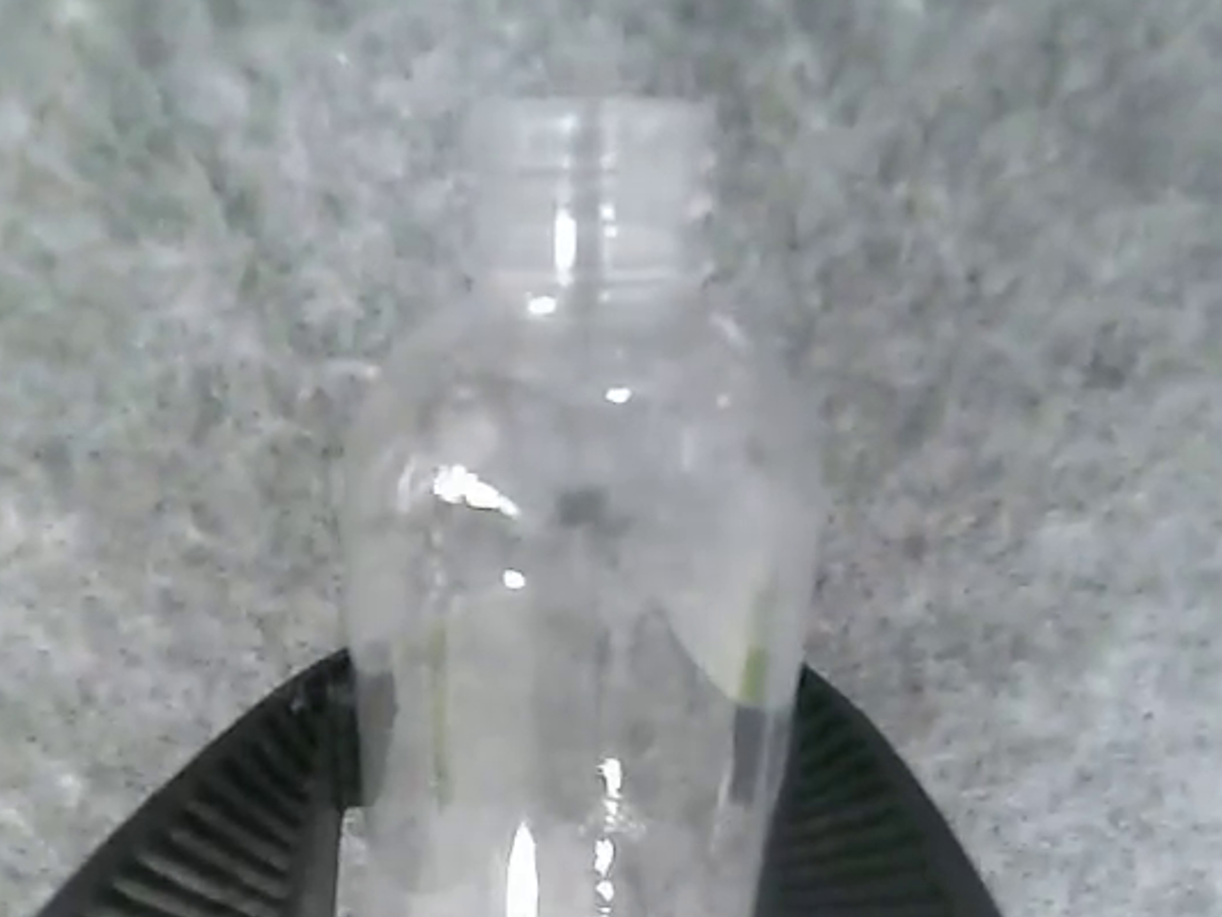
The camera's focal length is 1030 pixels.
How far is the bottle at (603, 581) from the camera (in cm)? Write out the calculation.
Actual span ~ 5.4 cm
Edges: (347, 581), (811, 581)
Apparent span = 811 - 347 = 464 px
Distance from the camera = focal length * actual span / apparent span = 1030 * 5.4 / 464 = 12.0 cm
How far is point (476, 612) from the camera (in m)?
0.117
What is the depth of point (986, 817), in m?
0.141
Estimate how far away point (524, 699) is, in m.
0.121
